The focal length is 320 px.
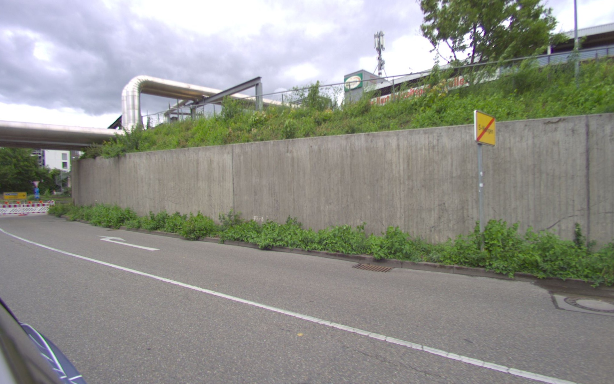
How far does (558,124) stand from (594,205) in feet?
5.45

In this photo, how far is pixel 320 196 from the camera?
31.7ft

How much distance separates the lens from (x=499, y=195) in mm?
7002

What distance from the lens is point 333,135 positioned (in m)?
9.97

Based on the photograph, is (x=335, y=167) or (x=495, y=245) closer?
(x=495, y=245)

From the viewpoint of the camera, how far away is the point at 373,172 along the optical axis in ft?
28.5

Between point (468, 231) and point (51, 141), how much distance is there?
990 inches

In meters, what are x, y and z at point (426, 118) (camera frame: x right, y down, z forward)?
(3.43, -1.94, 8.80)

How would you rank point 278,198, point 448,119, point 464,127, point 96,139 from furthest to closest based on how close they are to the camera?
1. point 96,139
2. point 278,198
3. point 448,119
4. point 464,127

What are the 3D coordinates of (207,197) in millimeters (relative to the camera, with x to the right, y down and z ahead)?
(-3794, 262, 12807)

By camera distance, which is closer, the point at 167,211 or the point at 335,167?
the point at 335,167

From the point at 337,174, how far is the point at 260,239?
2.97 metres

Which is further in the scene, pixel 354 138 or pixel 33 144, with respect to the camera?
pixel 33 144

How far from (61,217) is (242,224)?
18.5 m

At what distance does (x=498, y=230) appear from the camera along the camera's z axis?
6.22 m

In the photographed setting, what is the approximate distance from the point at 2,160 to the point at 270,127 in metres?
84.9

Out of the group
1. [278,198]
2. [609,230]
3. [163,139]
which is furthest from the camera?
[163,139]

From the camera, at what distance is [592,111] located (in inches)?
257

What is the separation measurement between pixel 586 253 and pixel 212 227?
9748 mm

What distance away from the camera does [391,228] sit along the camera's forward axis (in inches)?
294

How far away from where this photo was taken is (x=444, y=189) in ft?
25.0

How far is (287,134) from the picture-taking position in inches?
424

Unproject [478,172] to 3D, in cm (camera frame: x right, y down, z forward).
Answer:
(398, -39, 722)
